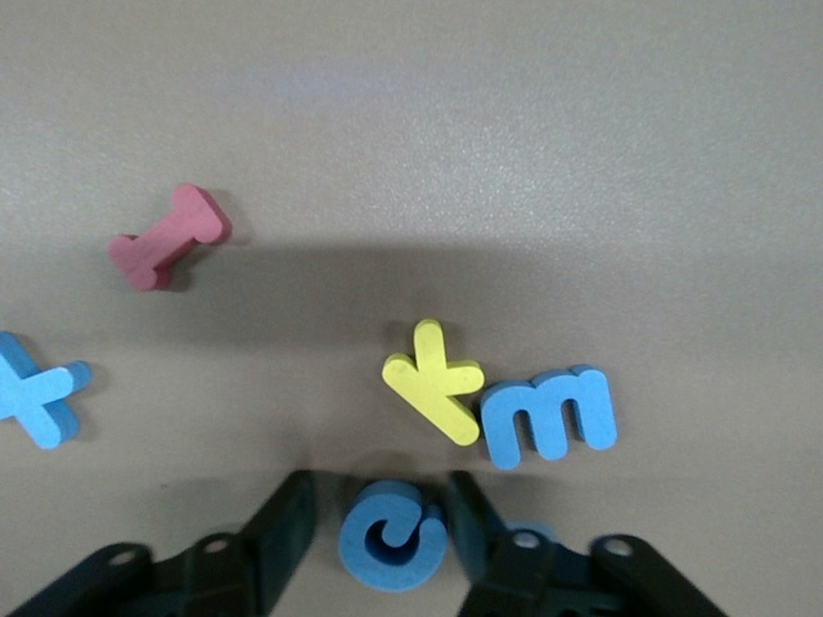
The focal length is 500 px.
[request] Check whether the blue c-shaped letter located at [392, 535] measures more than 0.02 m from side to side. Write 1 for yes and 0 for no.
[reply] 1
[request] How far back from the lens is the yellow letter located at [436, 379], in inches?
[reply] 5.4
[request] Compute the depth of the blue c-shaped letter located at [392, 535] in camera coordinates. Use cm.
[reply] 14.3
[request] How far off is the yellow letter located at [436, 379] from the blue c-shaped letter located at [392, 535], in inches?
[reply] 1.9
